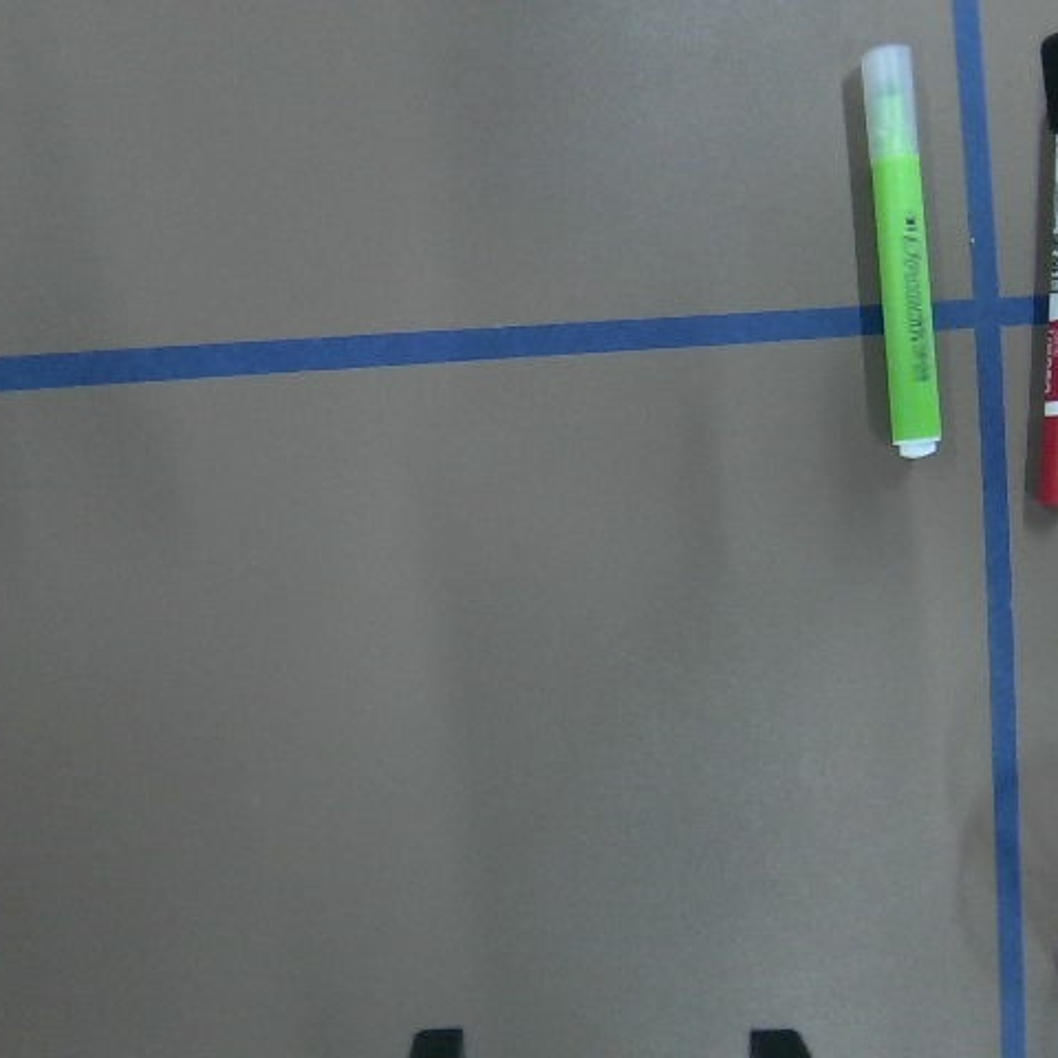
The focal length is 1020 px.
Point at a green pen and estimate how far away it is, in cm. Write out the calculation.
Location: (889, 87)
Edge pixels: (886, 47), (920, 458)
Size in pixels = sqrt((920 - 886)**2 + (458 - 47)**2) = 412 px
Actual size ~ 13.6 cm
Distance from the camera = focal length * actual size / size in pixels = 1020 * 13.6 / 412 = 33.7 cm
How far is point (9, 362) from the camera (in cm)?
29.8
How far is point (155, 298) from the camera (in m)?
0.305
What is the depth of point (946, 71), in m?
0.347
